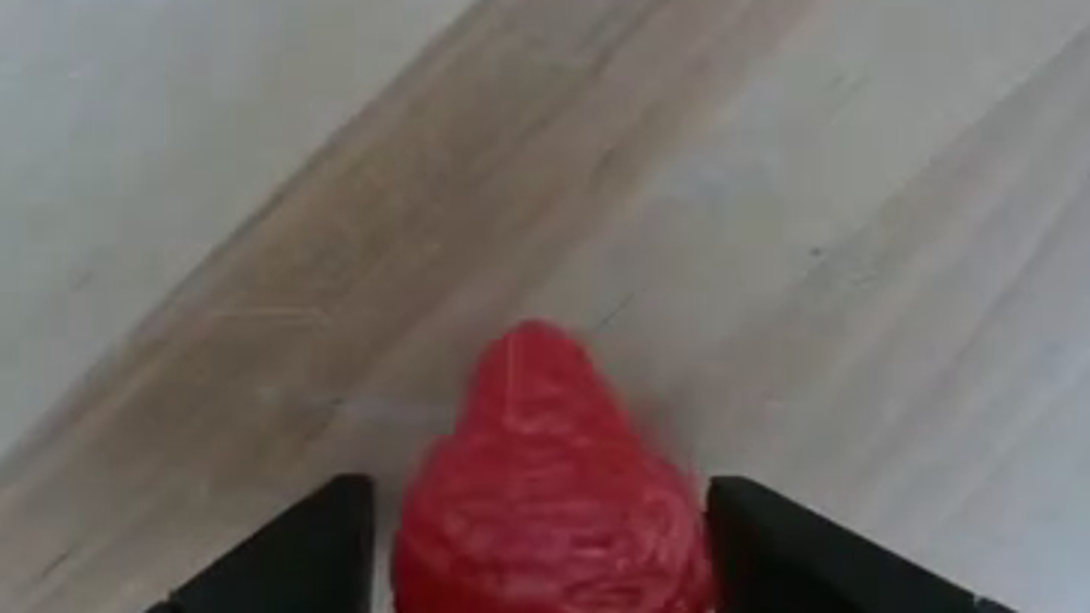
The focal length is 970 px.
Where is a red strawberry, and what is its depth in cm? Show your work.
Position in the image: (552, 546)
Edge pixels: (407, 500), (683, 476)
Size in pixels = √((683 − 407)² + (500 − 476)²) = 277 px
Physical size ≈ 2.4 cm
Distance = focal length × physical size / size in pixels = 970 × 2.4 / 277 = 8.4 cm
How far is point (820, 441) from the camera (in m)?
0.099
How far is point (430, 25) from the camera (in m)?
0.081
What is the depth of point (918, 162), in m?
0.091
